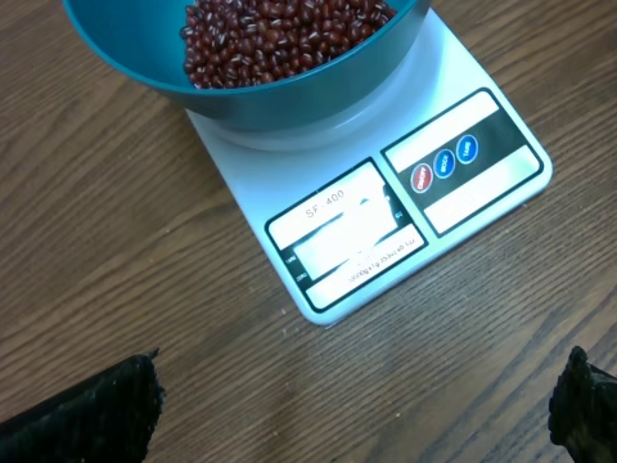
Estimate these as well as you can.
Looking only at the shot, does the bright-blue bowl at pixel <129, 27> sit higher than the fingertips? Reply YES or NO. YES.
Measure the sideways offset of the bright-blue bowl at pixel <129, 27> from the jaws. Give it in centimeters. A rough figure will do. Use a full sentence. The lateral move that lines the hand up with the bright-blue bowl at pixel <129, 27> is 11 centimeters left.
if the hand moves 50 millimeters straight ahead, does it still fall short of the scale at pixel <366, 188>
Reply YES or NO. YES
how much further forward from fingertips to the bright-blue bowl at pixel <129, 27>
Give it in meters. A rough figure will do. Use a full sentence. The forward distance from the fingertips along the approach axis to the bright-blue bowl at pixel <129, 27> is 0.15 meters.
